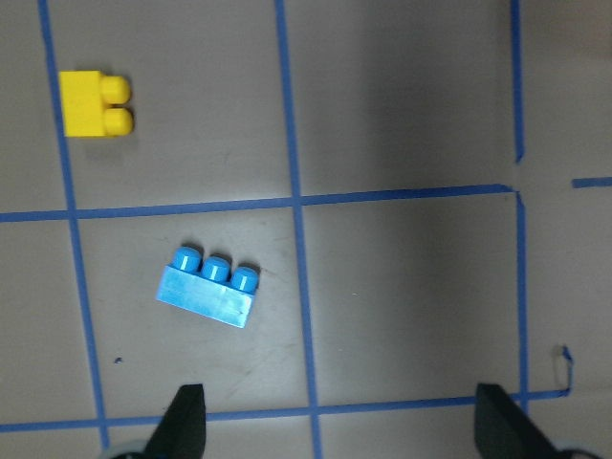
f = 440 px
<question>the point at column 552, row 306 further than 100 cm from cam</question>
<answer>no</answer>
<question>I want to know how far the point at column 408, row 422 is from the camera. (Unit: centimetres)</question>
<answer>about 50.9 cm</answer>
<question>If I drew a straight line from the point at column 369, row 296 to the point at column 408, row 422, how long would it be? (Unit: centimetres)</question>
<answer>about 15.5 cm</answer>
